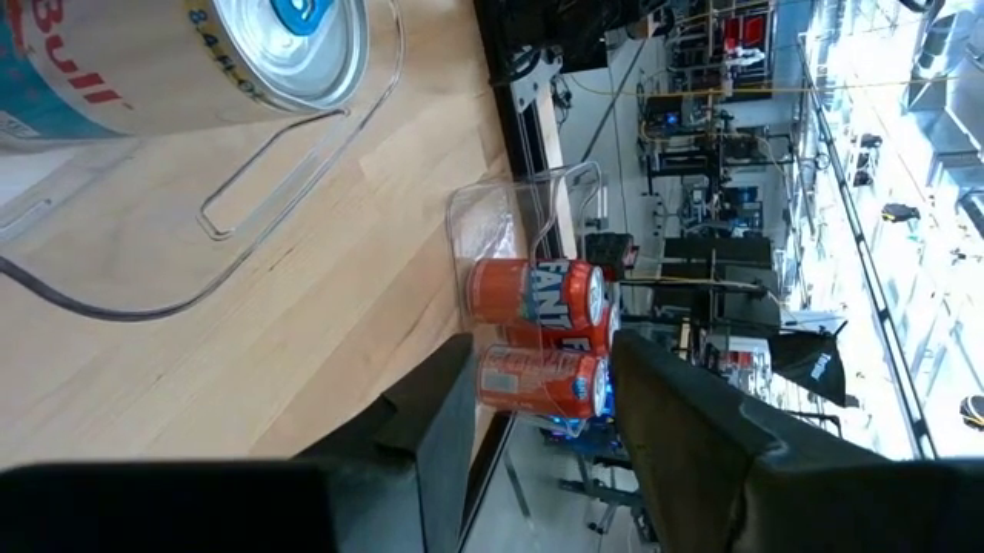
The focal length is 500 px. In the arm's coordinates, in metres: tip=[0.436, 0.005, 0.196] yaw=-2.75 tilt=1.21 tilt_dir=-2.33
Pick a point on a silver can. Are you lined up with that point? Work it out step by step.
Silver can: pixel (139, 68)
Going straight down, the gripper lands at: (20, 331)
Gap right in the image ≈ -0.026 m (measured in the arm's xy plane; from this camera angle, the point appears right of the landing spot)
Gap up in the image ≈ 0.070 m
Image right, in the arm's axes = (cos(yaw), sin(yaw)) = (cos(-2.75), sin(-2.75)) = (-0.924, -0.382)
Image up, in the arm's axes = (-sin(yaw), cos(yaw)) = (0.382, -0.924)
Move = gap right × image right + gap up × image up = -0.026 × (-0.924, -0.382) + 0.070 × (0.382, -0.924) = (0.051, -0.055) m
New position = tip + move = (0.436, 0.005) + (0.051, -0.055) = (0.487, -0.050) m
Distance to move = √(0.051² + (-0.055)²) = 0.075 m
Lined up (within 0.02 m)? 0.075 ≥ 0.02, so no
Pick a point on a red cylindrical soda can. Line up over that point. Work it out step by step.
Red cylindrical soda can: pixel (589, 340)
Going straight down, the gripper lands at: (20, 331)
Gap right in the image ≈ 0.374 m
Gap up in the image ≈ -0.029 m
Image right, in the arm's axes = (cos(yaw), sin(yaw)) = (cos(-2.75), sin(-2.75)) = (-0.924, -0.382)
Image up, in the arm's axes = (-sin(yaw), cos(yaw)) = (0.382, -0.924)
Move = gap right × image right + gap up × image up = 0.374 × (-0.924, -0.382) + (-0.029) × (0.382, -0.924) = (-0.357, -0.116) m
New position = tip + move = (0.436, 0.005) + (-0.357, -0.116) = (0.079, -0.111) m
Distance to move = √((-0.357)² + (-0.116)²) = 0.375 m
Lined up before moving (within 0.02 m)? 0.375 ≥ 0.02, so no
